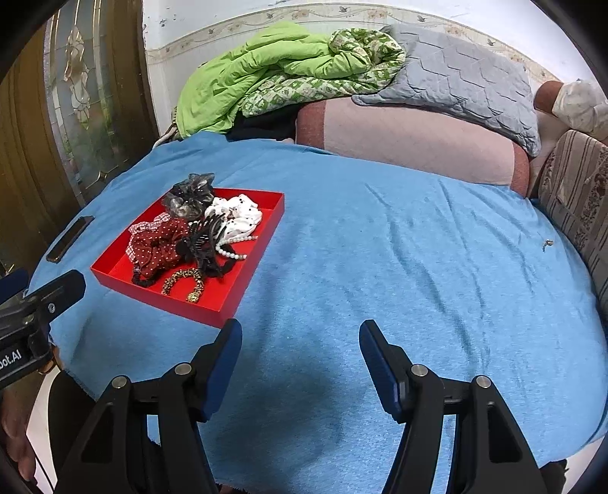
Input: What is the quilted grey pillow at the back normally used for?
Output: It is normally used to rest one's head on.
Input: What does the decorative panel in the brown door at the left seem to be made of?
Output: It seems to be made of patterned glass.
Input: Find the depth of the shallow red tray near (x=114, y=268). (Unit: centimetres)
Output: 27.7
Input: Estimate the depth separation of pixel (x=235, y=182) relative to the dark red dotted scrunchie near (x=160, y=244). (Unit: centimetres)
Output: 19.7
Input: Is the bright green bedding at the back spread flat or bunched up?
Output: It is bunched up in a loose heap.
